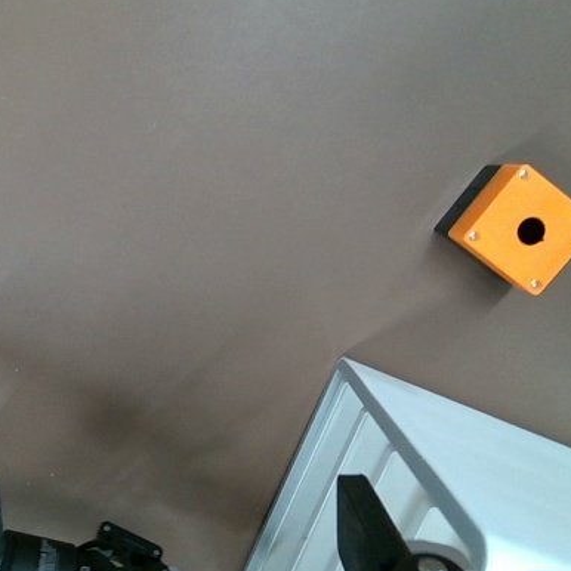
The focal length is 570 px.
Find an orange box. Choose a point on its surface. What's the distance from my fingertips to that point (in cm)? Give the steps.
Where the fingertips would meet: at (168, 487), depth: about 16.4 cm
Orange box: at (514, 218), depth: about 43.3 cm
Ahead = object depth - fingertip depth = 43.3 - 16.4 = 26.9 cm
Right of the fingertips: about 24.5 cm
Down from the fingertips: about -10.6 cm
Straight-line distance = sqrt(ahead^2 + right^2 + down^2) = sqrt(26.9^2 + 24.5^2 + (-10.6)^2) = 37.9 cm
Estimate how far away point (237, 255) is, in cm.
50.6
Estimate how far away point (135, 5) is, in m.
0.466
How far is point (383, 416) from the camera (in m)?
0.389
